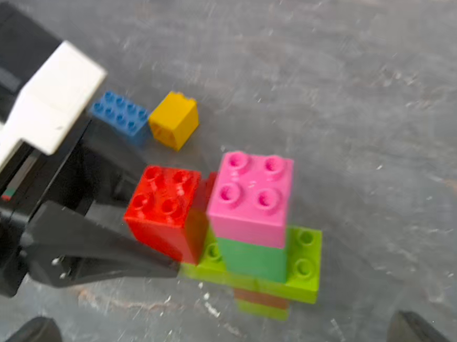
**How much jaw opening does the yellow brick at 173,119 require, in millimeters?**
roughly 43 millimeters

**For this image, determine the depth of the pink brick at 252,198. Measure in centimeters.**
roughly 14.9 centimeters

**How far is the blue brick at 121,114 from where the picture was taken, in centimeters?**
roughly 35.8 centimeters

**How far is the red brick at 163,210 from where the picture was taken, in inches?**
roughly 6.8 inches

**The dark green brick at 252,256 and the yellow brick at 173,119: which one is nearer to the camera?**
the dark green brick

